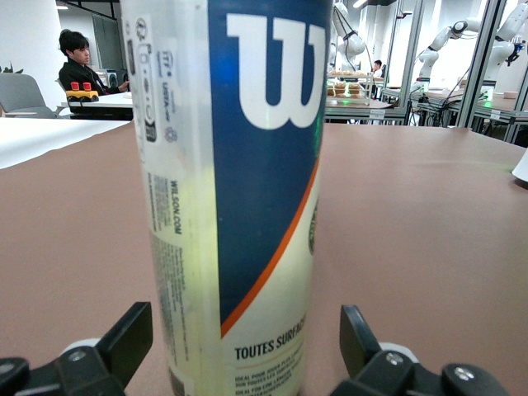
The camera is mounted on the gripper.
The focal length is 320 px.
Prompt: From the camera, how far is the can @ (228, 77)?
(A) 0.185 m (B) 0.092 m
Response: (B) 0.092 m

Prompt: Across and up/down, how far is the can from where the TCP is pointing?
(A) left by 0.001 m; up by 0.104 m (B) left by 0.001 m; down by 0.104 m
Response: (A) left by 0.001 m; up by 0.104 m

